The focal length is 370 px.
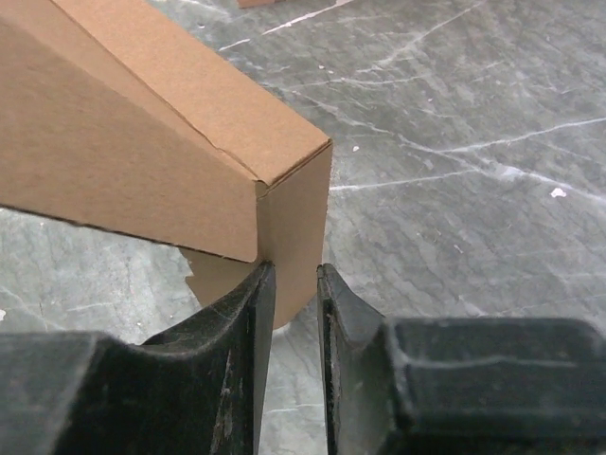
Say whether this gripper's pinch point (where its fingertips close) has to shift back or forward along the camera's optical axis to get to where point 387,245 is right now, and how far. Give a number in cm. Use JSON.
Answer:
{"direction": "forward", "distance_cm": 9.5}

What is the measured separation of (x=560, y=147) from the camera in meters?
0.264

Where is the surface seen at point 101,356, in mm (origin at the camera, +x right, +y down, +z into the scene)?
(-22, 14, 38)

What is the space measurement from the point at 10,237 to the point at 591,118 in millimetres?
440

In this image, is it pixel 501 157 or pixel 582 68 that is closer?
pixel 501 157

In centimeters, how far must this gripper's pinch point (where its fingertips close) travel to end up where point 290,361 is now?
9.3

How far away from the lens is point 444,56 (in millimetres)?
314

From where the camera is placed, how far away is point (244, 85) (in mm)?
145

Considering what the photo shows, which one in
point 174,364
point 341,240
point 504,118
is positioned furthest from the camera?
point 504,118

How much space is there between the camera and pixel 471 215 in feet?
0.812

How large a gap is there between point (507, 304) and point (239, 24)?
336 mm

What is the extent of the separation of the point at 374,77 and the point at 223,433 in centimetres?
29.8

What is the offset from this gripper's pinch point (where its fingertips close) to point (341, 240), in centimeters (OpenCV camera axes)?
(2.4, -0.7, 9.9)

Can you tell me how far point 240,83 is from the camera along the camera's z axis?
0.477 ft

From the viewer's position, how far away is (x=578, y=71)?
0.293 metres

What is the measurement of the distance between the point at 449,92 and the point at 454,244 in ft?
0.434

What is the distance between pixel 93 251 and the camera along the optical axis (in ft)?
0.862

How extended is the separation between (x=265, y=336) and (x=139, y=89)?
10.1 centimetres

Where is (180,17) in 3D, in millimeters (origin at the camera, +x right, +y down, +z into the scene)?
(-132, -210, 374)

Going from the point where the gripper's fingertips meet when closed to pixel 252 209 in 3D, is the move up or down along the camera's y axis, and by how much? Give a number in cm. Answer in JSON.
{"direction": "up", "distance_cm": 2.2}

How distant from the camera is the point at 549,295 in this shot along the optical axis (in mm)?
220

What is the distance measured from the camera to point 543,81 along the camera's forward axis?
29.2cm

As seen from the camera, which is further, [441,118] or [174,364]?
[441,118]

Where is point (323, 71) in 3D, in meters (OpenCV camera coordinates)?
(0.011, -0.132, 0.320)

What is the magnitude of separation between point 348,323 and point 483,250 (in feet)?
0.597

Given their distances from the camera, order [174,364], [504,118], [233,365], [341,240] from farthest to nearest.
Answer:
1. [504,118]
2. [341,240]
3. [233,365]
4. [174,364]

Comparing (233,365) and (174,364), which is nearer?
(174,364)
